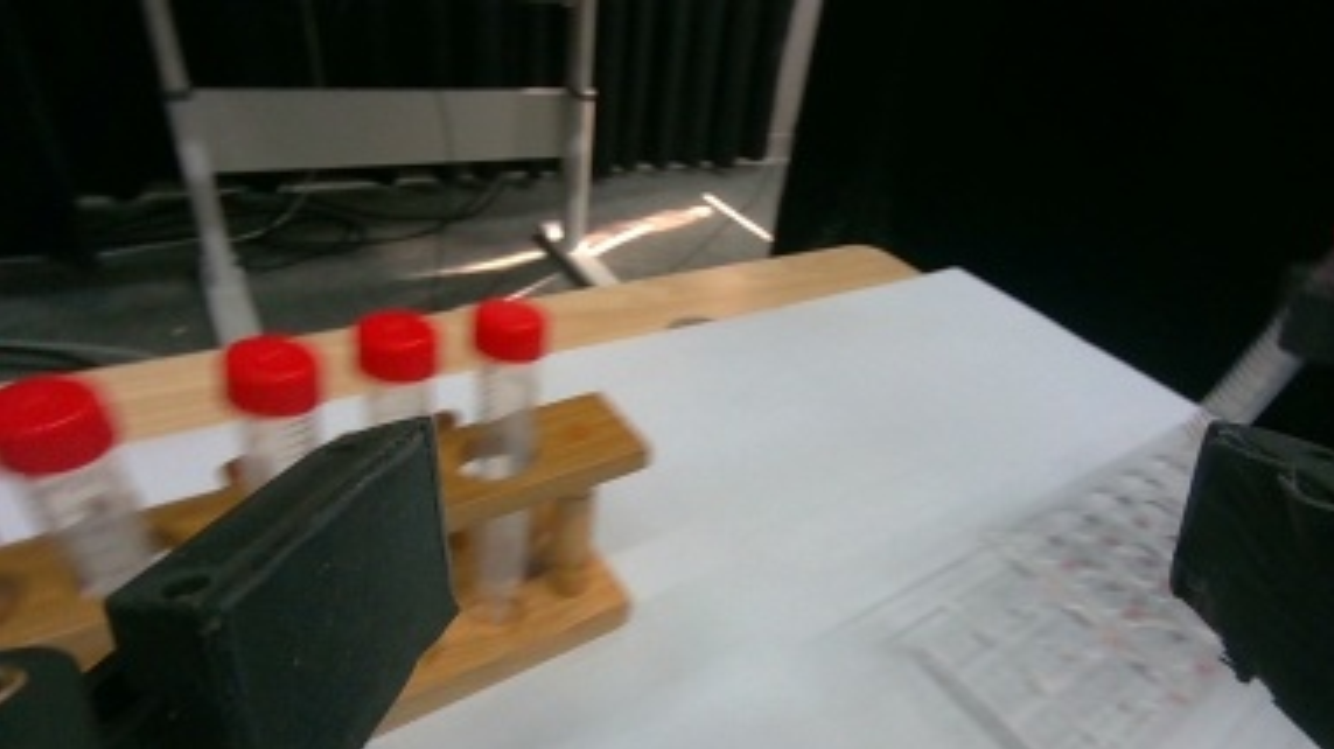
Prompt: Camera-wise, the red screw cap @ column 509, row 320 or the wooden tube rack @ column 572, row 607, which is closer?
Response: the red screw cap

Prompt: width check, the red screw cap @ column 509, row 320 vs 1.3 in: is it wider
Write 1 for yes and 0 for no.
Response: 0

